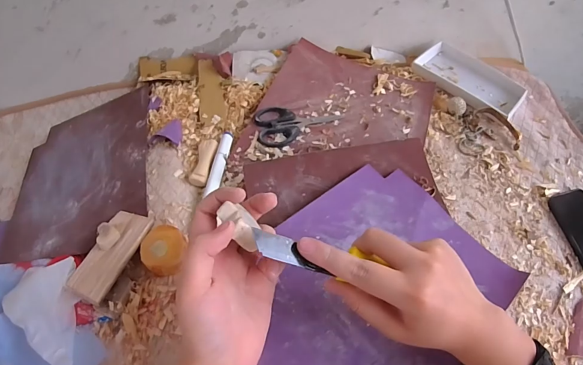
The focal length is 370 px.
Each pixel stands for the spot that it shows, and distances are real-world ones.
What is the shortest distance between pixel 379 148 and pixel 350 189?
0.066 meters

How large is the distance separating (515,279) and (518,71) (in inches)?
16.18

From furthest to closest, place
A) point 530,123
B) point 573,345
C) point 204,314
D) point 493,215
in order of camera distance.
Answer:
point 530,123 → point 493,215 → point 573,345 → point 204,314

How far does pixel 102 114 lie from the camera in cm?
51.9

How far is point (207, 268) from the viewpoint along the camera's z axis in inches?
9.10

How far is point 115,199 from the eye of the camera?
16.68 inches

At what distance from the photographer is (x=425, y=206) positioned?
397 millimetres

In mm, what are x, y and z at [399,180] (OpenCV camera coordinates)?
(124, -4, 416)

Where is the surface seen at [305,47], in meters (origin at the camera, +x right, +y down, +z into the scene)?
(0.019, -0.217, 0.564)

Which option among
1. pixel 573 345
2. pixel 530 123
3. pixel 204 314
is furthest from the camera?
pixel 530 123

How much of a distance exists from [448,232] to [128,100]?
48.6 centimetres

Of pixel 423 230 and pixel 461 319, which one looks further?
pixel 423 230

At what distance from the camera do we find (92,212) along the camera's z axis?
16.35 inches

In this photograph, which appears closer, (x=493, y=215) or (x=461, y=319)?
(x=461, y=319)

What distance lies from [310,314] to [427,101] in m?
0.353

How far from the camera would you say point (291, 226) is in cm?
38.8

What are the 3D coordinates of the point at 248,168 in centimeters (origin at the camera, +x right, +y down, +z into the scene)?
(-4.9, -1.7, 42.9)

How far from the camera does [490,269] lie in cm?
32.2

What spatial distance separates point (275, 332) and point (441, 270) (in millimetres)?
169

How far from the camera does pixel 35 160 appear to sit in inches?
19.04

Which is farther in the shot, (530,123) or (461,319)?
(530,123)

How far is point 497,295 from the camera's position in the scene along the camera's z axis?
0.988ft

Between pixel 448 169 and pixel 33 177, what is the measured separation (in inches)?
23.27
